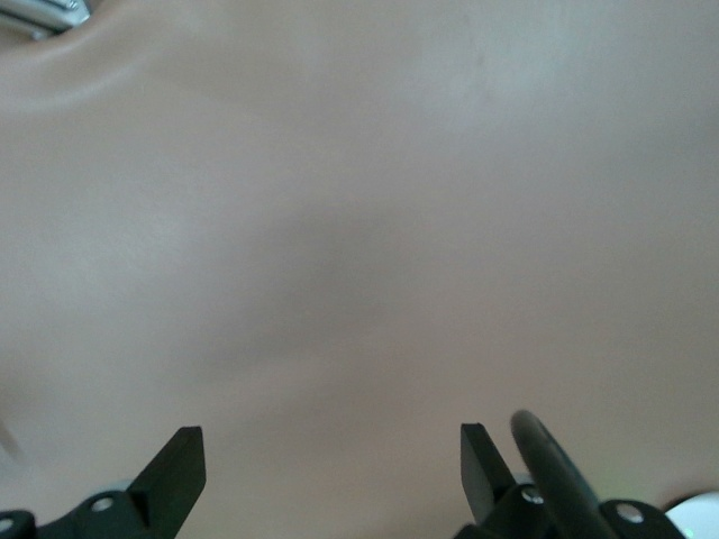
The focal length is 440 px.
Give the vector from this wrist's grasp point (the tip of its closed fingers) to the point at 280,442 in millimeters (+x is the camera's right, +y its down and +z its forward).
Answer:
(-116, 206, 505)

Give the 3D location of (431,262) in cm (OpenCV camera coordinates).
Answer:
(9.0, -1.2, 56.6)

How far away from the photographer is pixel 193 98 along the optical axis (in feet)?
1.752

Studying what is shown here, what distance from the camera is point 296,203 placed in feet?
1.838

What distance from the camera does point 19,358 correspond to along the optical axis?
25.65 inches

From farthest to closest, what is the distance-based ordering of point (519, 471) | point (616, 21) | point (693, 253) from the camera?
point (519, 471) → point (693, 253) → point (616, 21)

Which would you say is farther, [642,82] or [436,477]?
[436,477]

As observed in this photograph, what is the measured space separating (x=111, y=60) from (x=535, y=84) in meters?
0.509

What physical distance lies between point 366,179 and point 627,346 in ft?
1.343

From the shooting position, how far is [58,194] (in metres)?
0.572

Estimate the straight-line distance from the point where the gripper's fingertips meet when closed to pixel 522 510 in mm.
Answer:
81

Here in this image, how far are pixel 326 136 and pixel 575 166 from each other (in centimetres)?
30.2

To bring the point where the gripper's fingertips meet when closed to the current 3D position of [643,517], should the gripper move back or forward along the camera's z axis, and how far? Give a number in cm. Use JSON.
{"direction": "back", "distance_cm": 7.2}

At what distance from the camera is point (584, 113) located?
1.634ft

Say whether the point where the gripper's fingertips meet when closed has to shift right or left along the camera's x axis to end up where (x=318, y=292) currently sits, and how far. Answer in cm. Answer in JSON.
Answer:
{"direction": "left", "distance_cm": 4.9}

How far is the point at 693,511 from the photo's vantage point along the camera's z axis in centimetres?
61.0

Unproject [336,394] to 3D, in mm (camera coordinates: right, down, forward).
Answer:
(-38, 181, 636)

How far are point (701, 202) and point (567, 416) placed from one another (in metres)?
0.324

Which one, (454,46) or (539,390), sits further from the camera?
(539,390)

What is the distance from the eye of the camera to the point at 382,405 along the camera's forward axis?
634 mm

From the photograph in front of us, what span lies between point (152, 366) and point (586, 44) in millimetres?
703

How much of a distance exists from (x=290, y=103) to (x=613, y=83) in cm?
37.3

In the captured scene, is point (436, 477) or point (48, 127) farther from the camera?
point (436, 477)

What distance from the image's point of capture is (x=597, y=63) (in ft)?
1.581

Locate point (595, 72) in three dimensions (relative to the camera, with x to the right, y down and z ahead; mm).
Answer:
(263, -224, 484)

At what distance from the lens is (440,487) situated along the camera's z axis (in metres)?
0.665

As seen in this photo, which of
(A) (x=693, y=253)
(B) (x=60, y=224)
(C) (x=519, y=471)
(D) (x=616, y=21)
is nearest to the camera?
(D) (x=616, y=21)
